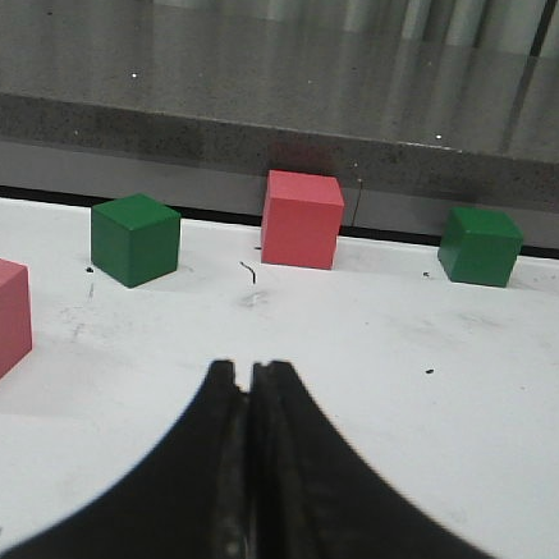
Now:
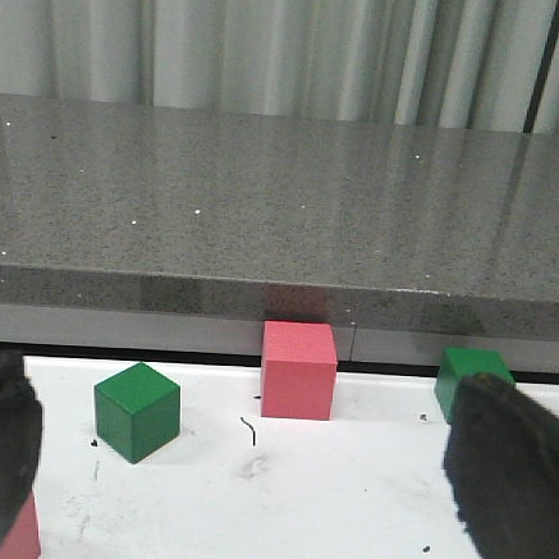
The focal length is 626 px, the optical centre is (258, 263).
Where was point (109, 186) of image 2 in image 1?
[108, 50]
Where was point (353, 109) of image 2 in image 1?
[359, 24]
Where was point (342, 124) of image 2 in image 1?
[347, 33]
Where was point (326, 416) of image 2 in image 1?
[328, 265]
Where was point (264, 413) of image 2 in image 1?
[264, 260]
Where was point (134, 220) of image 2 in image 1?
[134, 74]
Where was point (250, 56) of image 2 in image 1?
out of view
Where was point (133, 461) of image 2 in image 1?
[130, 285]
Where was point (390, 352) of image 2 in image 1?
[395, 216]
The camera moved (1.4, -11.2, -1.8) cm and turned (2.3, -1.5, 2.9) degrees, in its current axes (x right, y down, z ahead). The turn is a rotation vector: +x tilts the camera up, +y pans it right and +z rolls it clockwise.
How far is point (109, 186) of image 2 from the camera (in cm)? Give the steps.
Match in image 1: (108, 50)
Lens distortion: small
Without the rotation = (108, 50) rotated by (-2.3, 1.5, -2.9) degrees = (117, 86)
Disparity in y = 86 - 186 = -100 px
Pixels from centre = 86 - 263 = -177 px
Depth = (focal length × move down - pixels from centre × move ahead) / disparity = (626 × (-11.2) - (-177) × (-1.8)) / (-100) = (-7011.2 - 318.6) / (-100) = -7329.8 / (-100) = 73.3 cm
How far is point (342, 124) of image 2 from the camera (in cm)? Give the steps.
Match in image 1: (347, 33)
Lens distortion: small
Without the rotation = (347, 33) rotated by (-2.3, 1.5, -2.9) degrees = (351, 56)
Disparity in y = 56 - 124 = -68 px
Pixels from centre = 56 - 263 = -207 px
Depth = (focal length × move down - pixels from centre × move ahead) / disparity = (626 × (-11.2) - (-207) × (-1.8)) / (-68) = (-7011.2 - 372.6) / (-68) = -7383.8 / (-68) = 108.6 cm
